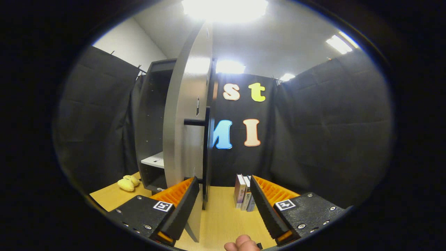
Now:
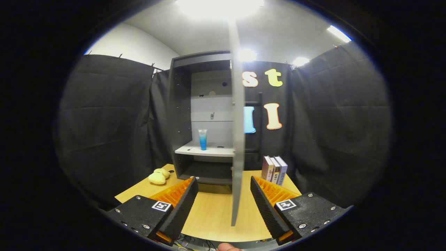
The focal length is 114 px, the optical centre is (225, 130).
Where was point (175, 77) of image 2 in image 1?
[151, 82]
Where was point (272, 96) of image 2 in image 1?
[253, 111]
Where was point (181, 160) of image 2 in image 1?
[148, 170]
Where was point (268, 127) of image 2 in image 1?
[246, 143]
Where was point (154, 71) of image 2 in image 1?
[139, 74]
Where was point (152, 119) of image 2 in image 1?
[127, 123]
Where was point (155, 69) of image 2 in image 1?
[141, 71]
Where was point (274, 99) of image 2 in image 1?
[255, 114]
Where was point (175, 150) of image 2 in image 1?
[141, 160]
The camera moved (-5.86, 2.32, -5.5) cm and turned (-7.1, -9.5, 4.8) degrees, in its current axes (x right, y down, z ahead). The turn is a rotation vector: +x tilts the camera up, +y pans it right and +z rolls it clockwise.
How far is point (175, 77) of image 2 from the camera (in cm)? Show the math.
Same point in image 1: (151, 82)
Lens distortion: too large to triangulate
Estimated depth ≈ 56.4 cm
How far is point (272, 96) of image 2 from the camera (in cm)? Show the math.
Same point in image 1: (253, 111)
Lens distortion: too large to triangulate
Estimated depth ≈ 109.0 cm
